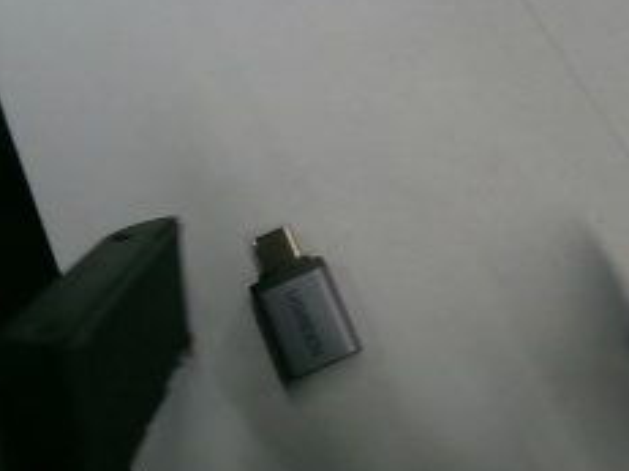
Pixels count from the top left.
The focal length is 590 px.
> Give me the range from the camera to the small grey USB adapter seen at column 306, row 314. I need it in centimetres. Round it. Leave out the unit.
10
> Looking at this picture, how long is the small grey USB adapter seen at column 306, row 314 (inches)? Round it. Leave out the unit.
1
